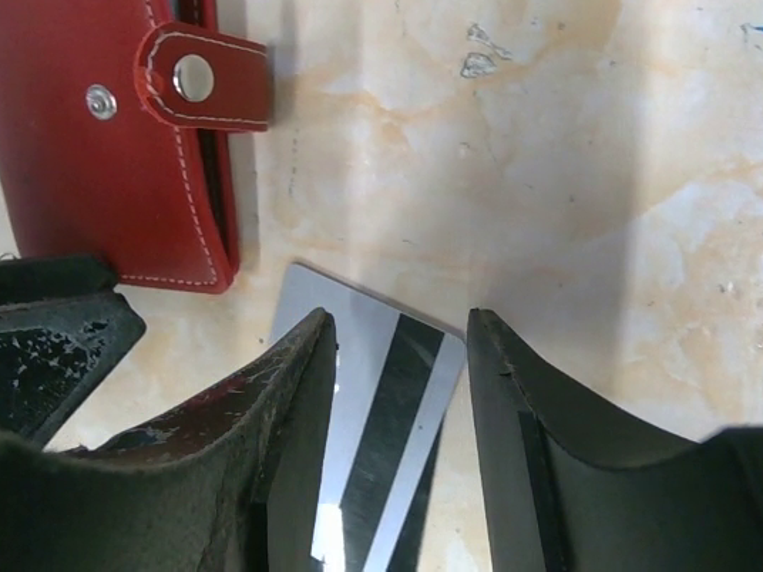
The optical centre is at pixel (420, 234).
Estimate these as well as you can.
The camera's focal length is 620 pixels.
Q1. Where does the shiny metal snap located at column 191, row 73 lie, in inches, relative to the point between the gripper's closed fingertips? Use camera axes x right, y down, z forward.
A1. -1.8, -2.2, -0.7

